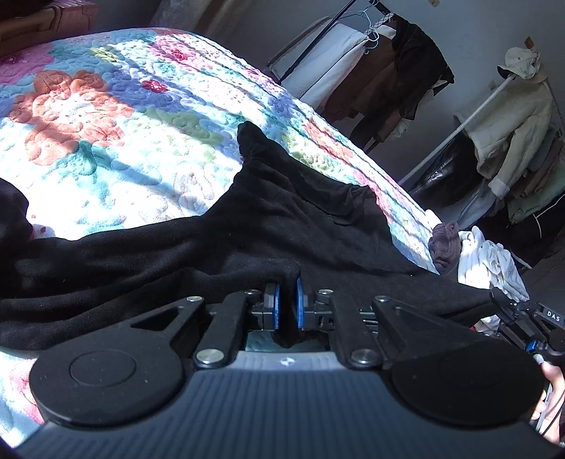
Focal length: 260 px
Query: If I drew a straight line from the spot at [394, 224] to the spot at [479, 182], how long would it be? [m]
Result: Roughly 1.003 m.
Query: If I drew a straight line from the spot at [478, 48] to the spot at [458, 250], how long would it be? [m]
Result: Roughly 1.256 m.
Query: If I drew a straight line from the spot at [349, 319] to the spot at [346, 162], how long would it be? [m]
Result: Roughly 0.618 m.
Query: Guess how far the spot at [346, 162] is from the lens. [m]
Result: Roughly 0.655 m.
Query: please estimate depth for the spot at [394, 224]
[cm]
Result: Roughly 62.0 cm.
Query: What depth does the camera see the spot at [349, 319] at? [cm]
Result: Roughly 7.8 cm.
